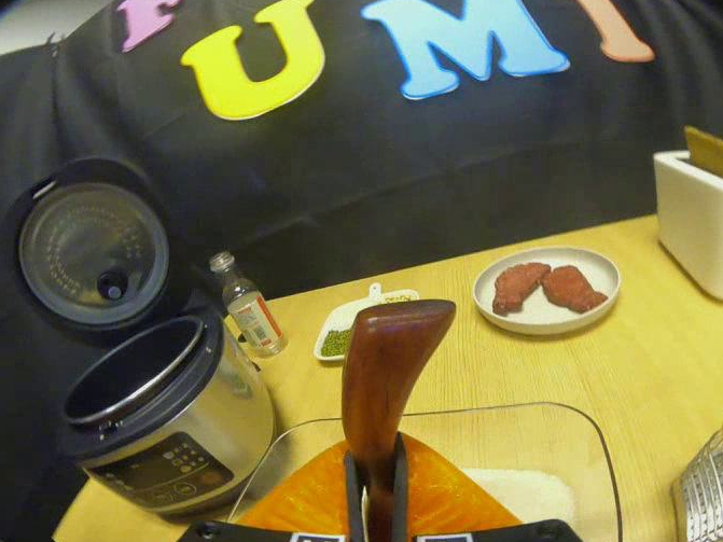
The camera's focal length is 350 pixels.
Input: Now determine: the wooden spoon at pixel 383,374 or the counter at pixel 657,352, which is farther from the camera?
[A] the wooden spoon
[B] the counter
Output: B
